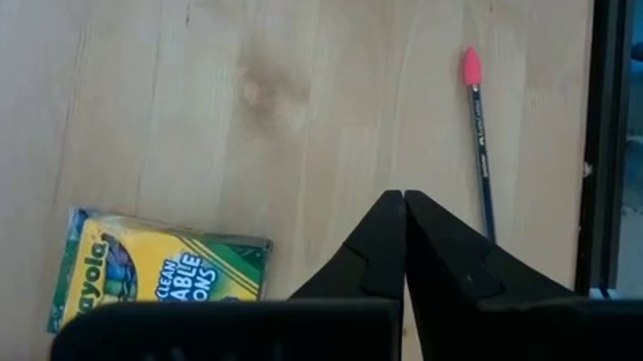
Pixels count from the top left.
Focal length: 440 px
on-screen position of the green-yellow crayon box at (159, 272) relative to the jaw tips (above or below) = below
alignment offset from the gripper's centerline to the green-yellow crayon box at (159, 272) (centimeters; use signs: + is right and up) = (-11.4, -8.8)
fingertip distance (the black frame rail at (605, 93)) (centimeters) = 25.3
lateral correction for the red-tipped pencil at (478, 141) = right
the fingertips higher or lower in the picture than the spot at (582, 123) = lower
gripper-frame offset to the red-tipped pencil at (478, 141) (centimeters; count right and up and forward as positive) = (6.8, -4.4, 17.2)
